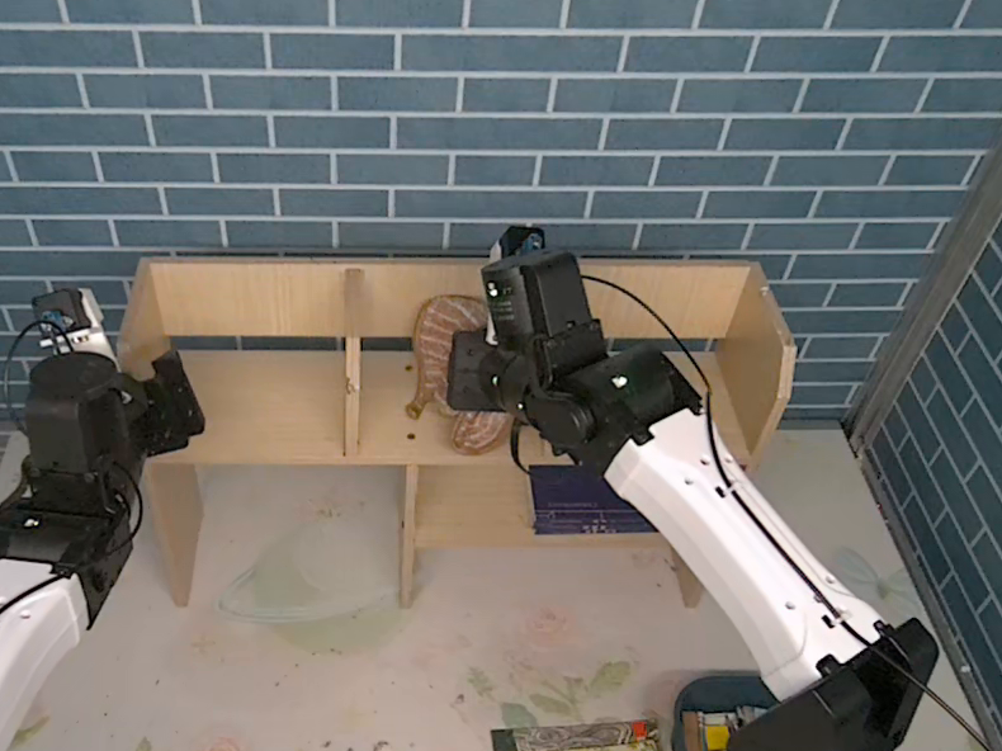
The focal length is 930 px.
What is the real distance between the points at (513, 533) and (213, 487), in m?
0.396
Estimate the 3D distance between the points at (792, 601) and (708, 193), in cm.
62.6
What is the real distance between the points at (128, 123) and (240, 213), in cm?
14.7
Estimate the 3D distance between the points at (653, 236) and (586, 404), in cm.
55.1
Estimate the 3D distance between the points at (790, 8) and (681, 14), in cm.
10.0
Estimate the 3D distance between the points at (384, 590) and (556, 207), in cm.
46.3
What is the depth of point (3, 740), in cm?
51.3
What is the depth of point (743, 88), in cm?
91.4
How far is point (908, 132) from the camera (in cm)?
96.9
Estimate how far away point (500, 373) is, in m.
0.713
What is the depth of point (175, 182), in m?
0.998
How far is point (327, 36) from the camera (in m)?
0.883
